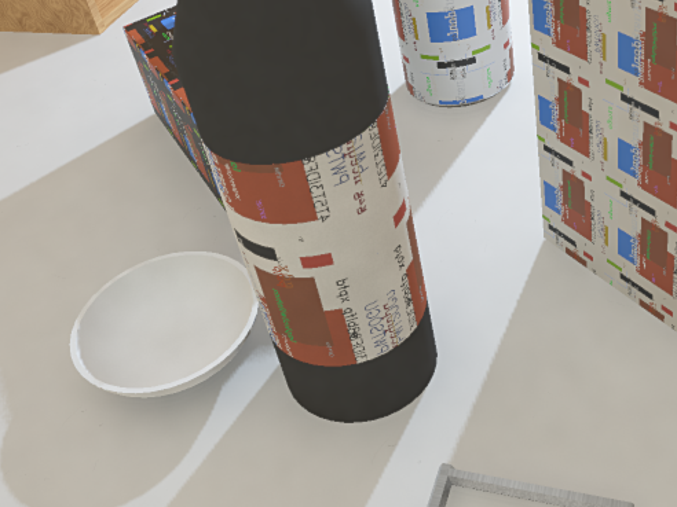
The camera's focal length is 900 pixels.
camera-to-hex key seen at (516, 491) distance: 0.373 meters
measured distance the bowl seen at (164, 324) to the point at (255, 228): 0.159 meters
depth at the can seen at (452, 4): 0.549 meters
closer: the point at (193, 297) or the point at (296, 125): The point at (296, 125)
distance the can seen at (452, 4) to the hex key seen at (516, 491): 0.304 meters
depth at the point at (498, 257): 0.486 meters
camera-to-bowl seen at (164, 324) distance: 0.491 meters
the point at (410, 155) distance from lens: 0.571 meters
